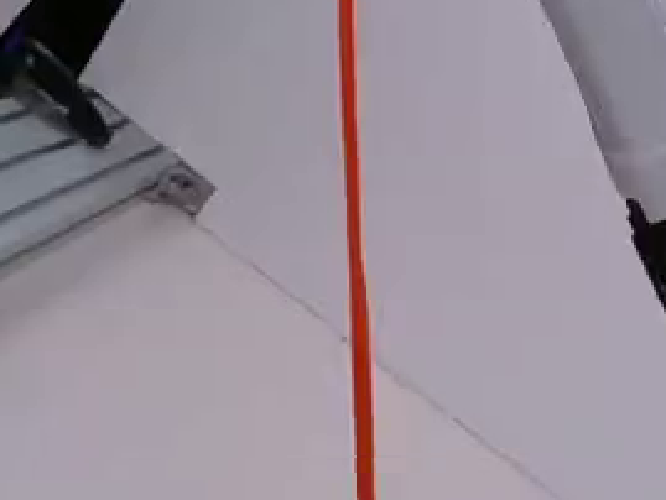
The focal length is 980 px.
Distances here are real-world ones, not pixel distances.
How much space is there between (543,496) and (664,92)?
2.234ft

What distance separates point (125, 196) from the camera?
777 millimetres

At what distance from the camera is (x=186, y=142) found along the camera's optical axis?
0.856 m

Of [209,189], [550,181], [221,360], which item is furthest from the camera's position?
[209,189]

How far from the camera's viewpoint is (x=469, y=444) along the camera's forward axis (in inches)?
33.25

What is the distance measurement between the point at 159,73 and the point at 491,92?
0.287 m

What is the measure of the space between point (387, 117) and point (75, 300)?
293 millimetres

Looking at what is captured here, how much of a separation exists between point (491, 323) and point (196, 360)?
264 millimetres

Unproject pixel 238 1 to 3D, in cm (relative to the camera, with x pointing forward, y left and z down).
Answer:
(80.8, 7.8, -20.7)

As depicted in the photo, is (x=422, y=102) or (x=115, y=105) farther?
(x=115, y=105)

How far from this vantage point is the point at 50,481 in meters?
0.541

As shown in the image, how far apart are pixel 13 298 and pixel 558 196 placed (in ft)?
1.391

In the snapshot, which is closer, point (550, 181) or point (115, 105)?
point (550, 181)

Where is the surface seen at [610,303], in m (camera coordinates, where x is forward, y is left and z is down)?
(0.801, -0.231, 0.044)

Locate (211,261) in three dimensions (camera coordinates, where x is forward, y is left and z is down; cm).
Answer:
(83.4, 10.3, 0.9)

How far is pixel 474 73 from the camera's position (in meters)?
0.774

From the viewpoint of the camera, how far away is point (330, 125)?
81.6cm

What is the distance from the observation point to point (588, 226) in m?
0.787

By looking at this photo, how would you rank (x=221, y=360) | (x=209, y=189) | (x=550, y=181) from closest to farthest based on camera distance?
(x=221, y=360) → (x=550, y=181) → (x=209, y=189)

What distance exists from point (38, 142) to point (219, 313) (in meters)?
0.190

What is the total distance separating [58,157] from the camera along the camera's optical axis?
749 mm

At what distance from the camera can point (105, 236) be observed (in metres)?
0.766

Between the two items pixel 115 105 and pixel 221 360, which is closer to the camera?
pixel 221 360
